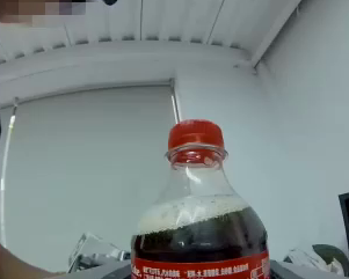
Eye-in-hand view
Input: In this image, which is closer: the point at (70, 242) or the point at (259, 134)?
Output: the point at (70, 242)
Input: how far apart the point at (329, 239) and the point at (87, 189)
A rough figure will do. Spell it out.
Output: two hundred seven centimetres
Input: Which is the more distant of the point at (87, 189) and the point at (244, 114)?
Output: the point at (244, 114)
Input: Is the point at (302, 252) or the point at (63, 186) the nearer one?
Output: the point at (302, 252)
